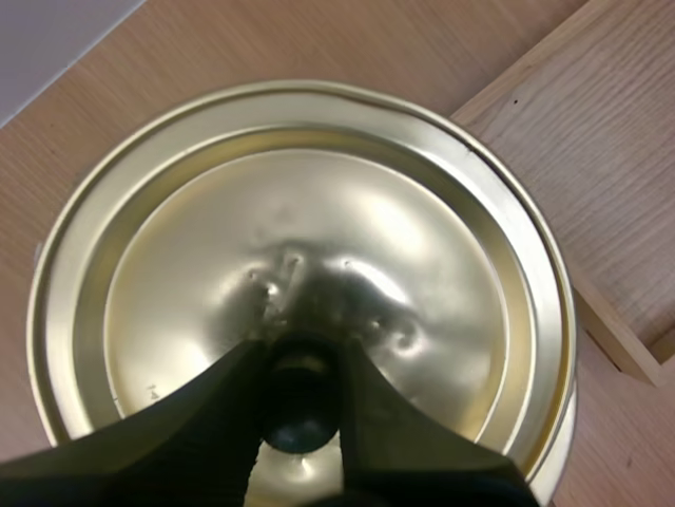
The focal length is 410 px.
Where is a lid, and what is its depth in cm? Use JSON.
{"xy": [272, 208], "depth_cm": 13.1}
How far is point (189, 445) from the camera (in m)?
0.071
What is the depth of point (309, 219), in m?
0.131
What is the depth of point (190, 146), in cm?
12.7
